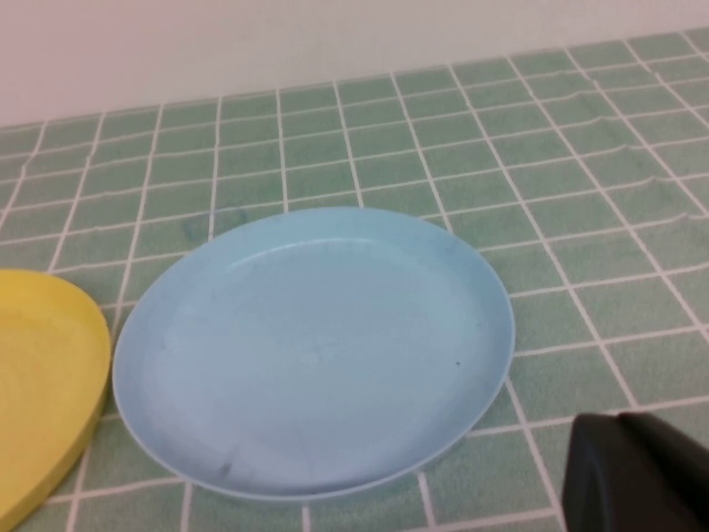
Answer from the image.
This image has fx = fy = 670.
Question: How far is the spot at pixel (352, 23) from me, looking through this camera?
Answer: around 50.6 cm

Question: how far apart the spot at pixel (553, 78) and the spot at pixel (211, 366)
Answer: around 34.7 cm

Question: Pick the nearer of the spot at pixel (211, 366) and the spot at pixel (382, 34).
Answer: the spot at pixel (211, 366)

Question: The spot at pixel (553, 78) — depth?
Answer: around 51.1 cm

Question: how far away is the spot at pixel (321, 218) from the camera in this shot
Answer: around 39.3 cm

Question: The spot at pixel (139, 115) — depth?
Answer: around 52.1 cm

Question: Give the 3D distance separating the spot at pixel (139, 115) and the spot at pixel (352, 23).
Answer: around 17.8 cm

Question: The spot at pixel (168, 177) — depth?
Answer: around 45.7 cm

